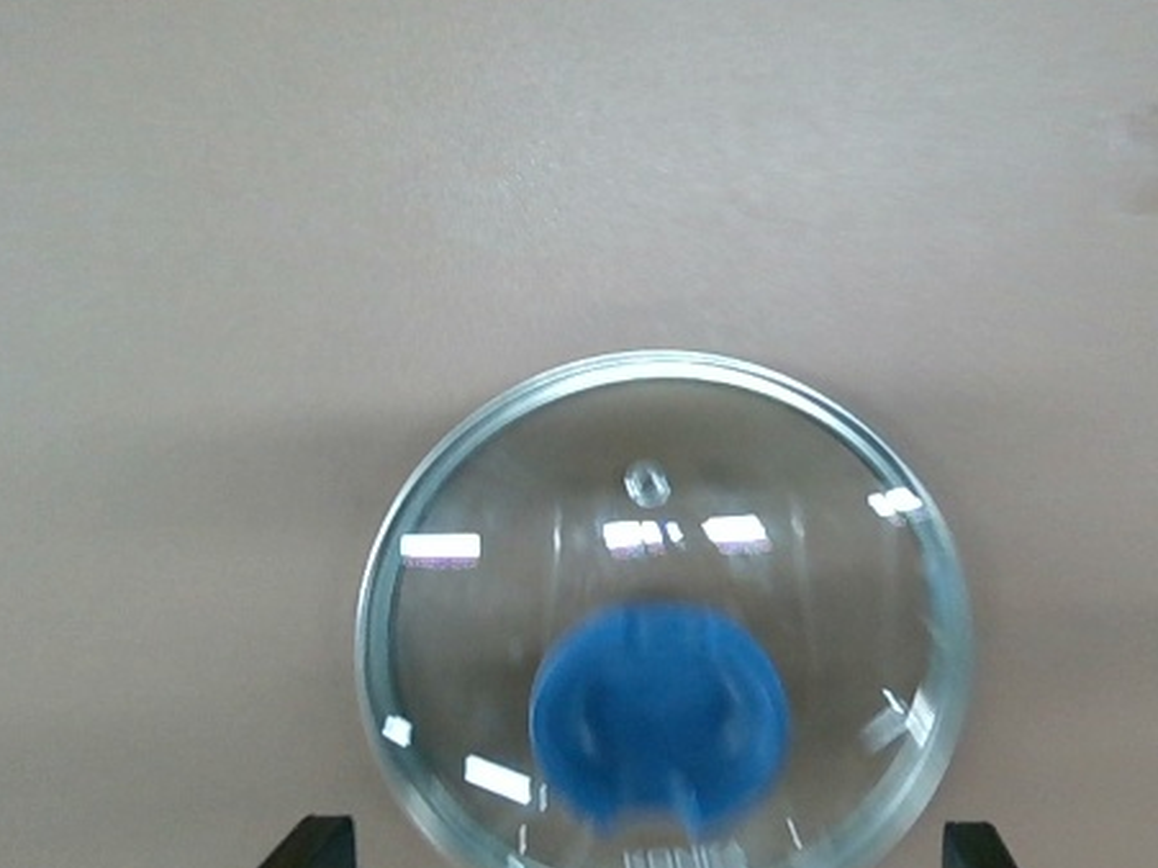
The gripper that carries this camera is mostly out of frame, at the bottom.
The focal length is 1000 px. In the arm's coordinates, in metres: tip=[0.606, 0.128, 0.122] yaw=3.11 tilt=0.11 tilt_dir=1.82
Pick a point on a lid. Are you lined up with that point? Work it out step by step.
Lid: at (661, 514)
Where the gripper would land: (665, 636)
Gap right in the picture ~ -0.002 m
Gap up in the picture ~ 0.024 m
Picture right, in the arm's axes = (cos(yaw), sin(yaw)) = (cos(3.11), sin(3.11)) = (-1.000, 0.032)
Picture up, in the arm's axes = (-sin(yaw), cos(yaw)) = (-0.032, -1.000)
Move = gap right * picture right + gap up * picture up = -0.002 * (-1.000, 0.032) + 0.024 * (-0.032, -1.000) = (0.001, -0.024) m
Target = tip + move = (0.606, 0.128) + (0.001, -0.024) = (0.607, 0.104) m
Distance to move = sqrt(0.001**2 + (-0.024)**2) = 0.024 m
Lined up (within 0.02 m)? 0.024 >= 0.02, so no
